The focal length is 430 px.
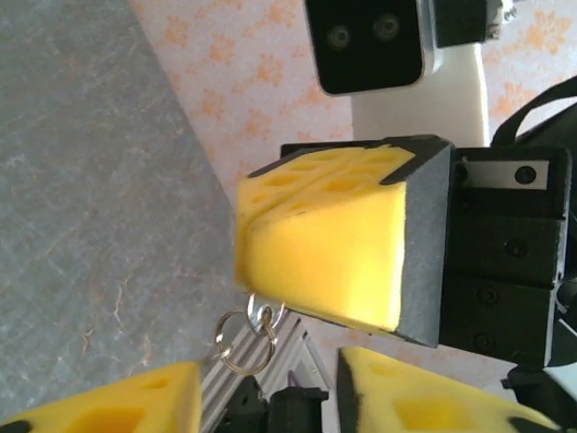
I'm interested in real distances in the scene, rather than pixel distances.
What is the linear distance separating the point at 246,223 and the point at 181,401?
3.8cm

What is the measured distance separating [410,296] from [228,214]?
652 millimetres

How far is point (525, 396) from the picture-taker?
0.43 meters

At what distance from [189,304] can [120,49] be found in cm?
39.9

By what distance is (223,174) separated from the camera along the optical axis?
0.78m

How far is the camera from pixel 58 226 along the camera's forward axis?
436 millimetres

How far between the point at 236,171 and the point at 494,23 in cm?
66.3

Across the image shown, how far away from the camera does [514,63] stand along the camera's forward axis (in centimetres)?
60.8

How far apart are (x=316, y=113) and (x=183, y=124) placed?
225 mm

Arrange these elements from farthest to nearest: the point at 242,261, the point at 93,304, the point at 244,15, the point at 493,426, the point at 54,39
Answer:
the point at 244,15
the point at 54,39
the point at 93,304
the point at 242,261
the point at 493,426

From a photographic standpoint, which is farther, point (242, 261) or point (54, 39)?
point (54, 39)

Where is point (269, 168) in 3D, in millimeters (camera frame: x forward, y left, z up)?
(133, 6, 15)

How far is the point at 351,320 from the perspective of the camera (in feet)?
0.32

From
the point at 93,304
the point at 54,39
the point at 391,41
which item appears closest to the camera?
the point at 391,41

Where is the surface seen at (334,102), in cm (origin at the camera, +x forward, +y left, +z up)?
(69.7, -7.4, 18.4)

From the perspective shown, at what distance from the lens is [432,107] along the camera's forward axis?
16.2 cm

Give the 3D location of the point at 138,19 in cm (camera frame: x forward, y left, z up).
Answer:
(71.1, 25.6, 33.7)

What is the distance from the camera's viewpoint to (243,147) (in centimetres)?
76.9

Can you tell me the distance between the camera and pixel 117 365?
1.448ft

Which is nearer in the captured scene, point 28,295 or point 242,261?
point 242,261

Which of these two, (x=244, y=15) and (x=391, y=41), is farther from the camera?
(x=244, y=15)

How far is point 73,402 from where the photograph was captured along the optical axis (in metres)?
0.07

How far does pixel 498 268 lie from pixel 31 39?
0.56 metres
